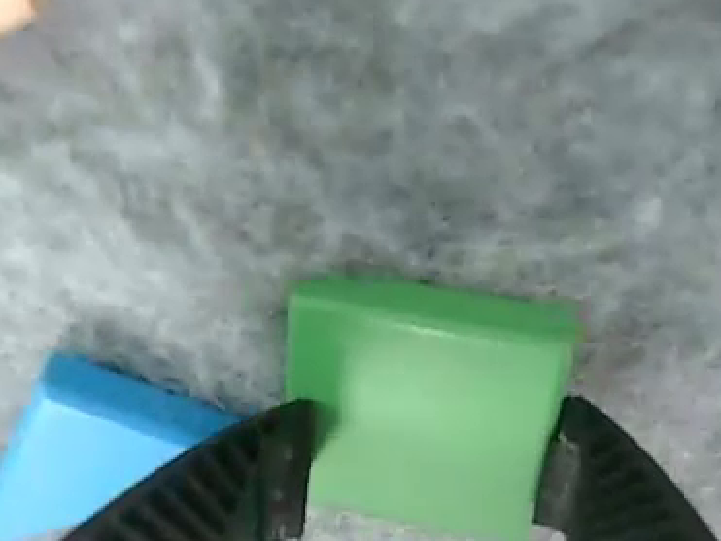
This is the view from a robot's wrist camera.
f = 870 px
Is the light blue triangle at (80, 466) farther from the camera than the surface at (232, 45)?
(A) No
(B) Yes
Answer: (B)
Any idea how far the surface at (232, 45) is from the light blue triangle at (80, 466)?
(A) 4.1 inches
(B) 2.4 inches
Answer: (B)
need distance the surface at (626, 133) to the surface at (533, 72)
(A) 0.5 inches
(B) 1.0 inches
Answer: (A)
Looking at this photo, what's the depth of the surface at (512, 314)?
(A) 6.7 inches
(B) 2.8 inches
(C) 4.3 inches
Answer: (C)
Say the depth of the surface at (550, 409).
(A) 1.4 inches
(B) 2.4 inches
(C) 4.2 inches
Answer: (C)
